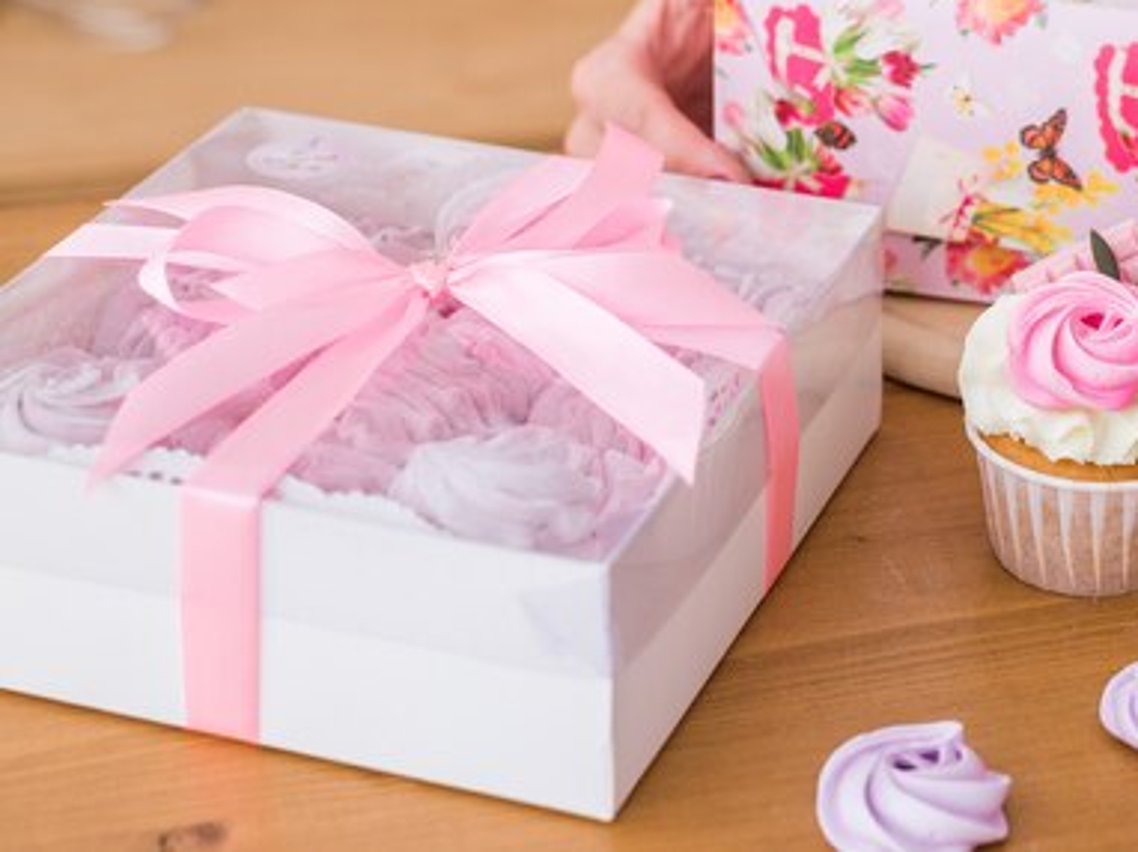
Query: Depth estimate for the white frosting swirl at x=525, y=487, please.
A) 0.626 metres
B) 0.935 metres
Result: B) 0.935 metres
Query: How far off is the pink ribbon bow at x=364, y=311 from whoever took this picture?
A) 0.601 metres
B) 0.997 metres
Result: B) 0.997 metres
Query: Let me know the depth of the surface at x=227, y=210.
A) 0.243 metres
B) 0.118 metres
C) 1.029 metres
D) 0.500 metres
Result: C) 1.029 metres
Query: Tell me the distance from the camera to the surface at x=114, y=350.
A) 1.017 metres
B) 0.553 metres
Result: A) 1.017 metres
